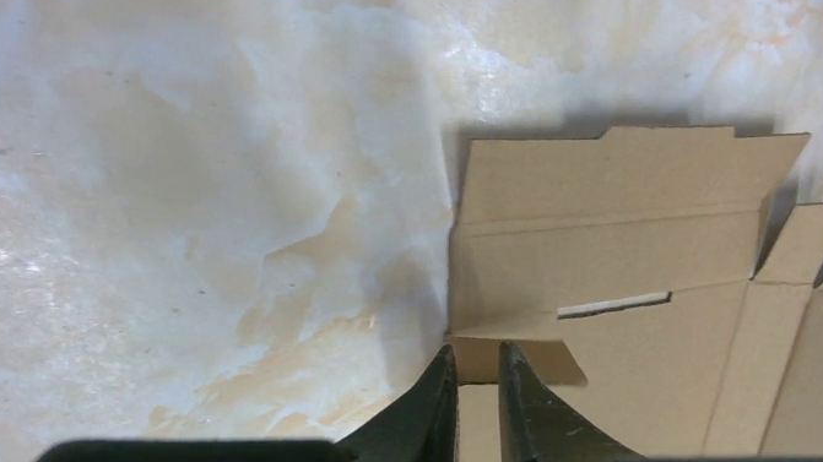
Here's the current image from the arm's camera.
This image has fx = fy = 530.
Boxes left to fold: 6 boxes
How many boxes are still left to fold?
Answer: There are 6 boxes left to fold.
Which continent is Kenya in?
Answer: Kenya is in Africa.
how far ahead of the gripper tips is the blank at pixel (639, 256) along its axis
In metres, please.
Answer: 0.050 meters
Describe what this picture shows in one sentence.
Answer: A brown cardboard piece with creases, flaps and a slot lies opened out on a pale, marbled surface, with dark gripper fingers at the bottom edge.
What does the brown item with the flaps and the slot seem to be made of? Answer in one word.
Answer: Cardboard
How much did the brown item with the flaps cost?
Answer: I can't tell its price from the photo.
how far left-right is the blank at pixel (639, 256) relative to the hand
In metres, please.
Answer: right: 0.057 meters
